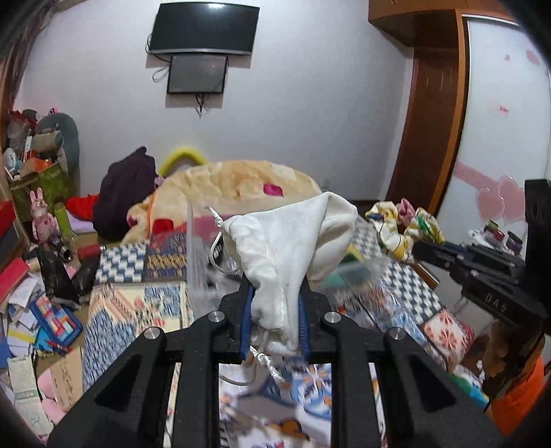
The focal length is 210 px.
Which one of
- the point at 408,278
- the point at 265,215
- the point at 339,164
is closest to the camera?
the point at 265,215

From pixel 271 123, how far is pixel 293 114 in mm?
196

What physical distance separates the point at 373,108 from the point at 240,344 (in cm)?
229.1

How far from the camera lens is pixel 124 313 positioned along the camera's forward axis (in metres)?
0.20

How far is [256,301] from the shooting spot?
0.303ft

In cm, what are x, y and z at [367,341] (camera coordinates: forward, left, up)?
(6.6, -3.5, -4.4)

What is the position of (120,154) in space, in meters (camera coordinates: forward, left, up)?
(1.221, 1.149, 0.514)

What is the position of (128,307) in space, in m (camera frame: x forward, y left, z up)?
(0.206, 0.185, -0.105)

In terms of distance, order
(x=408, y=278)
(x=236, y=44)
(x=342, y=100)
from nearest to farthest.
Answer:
1. (x=408, y=278)
2. (x=236, y=44)
3. (x=342, y=100)

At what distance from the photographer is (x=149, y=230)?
57.4 cm

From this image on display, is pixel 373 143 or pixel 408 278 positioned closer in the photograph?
pixel 408 278

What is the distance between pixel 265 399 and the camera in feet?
0.49

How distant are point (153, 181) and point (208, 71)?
899 mm

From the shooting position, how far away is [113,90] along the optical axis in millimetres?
957

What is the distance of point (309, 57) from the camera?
1.33 m

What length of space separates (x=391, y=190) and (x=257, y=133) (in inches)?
66.18

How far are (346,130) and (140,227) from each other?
1.86 m

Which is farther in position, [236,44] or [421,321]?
[236,44]

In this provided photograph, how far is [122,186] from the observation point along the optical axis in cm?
67.0

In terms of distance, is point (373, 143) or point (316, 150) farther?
point (373, 143)

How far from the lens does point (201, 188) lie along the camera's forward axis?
78.2 centimetres

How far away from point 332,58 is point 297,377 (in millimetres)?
2022

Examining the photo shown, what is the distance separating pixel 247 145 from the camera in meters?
1.57
